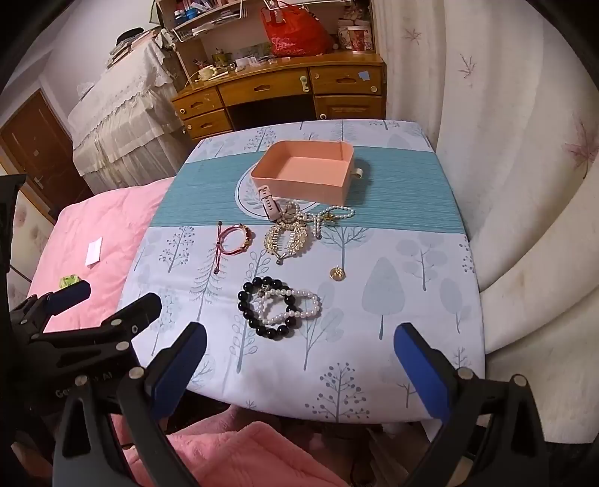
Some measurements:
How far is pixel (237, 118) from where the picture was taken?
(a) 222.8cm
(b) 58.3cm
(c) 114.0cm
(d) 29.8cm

c

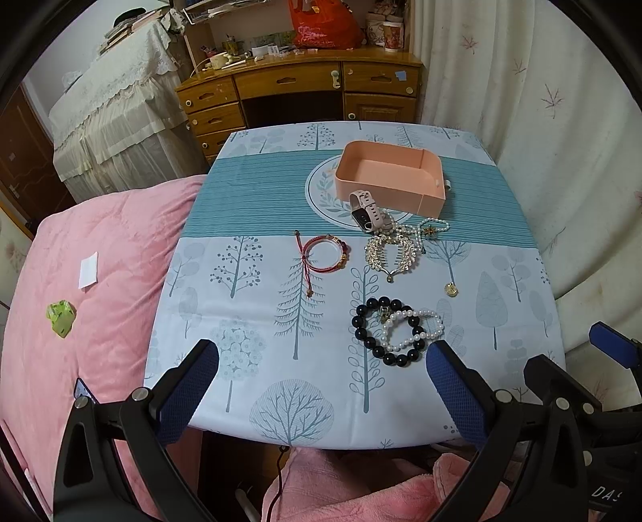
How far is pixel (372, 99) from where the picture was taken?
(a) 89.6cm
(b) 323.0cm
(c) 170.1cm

a

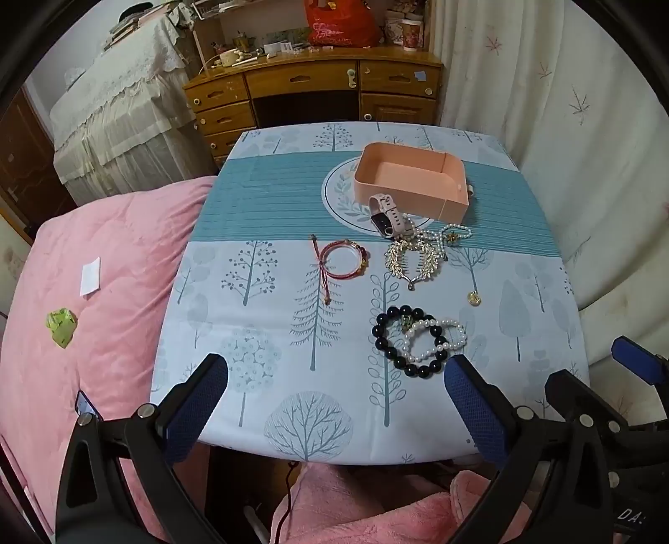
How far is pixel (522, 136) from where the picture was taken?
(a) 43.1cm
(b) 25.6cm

a

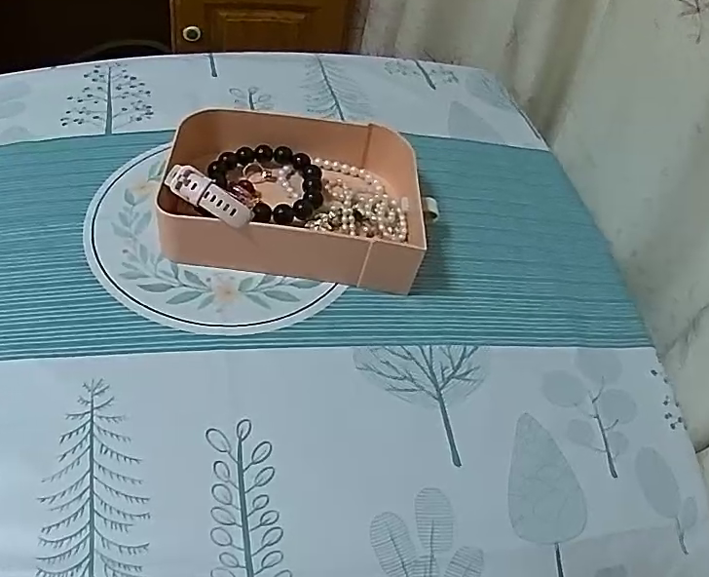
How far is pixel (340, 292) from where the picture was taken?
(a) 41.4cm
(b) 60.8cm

a

